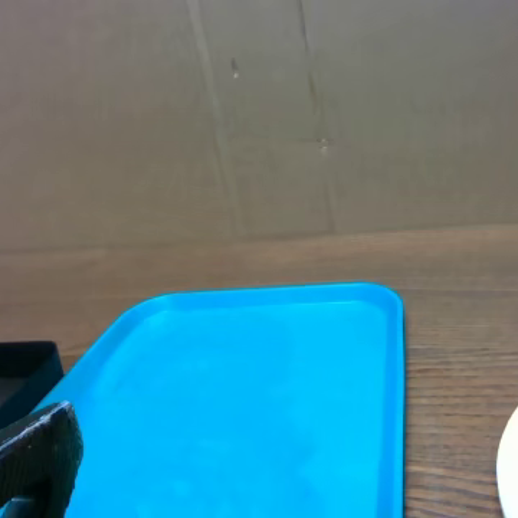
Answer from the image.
Find the left/right offset of the blue plate at pixel 233,390 relative to the tips of the gripper. Measure in cm.
5.6 centimetres to the left
remaining end effector advance to the blue plate at pixel 233,390? Measure in cm.
23.0 centimetres
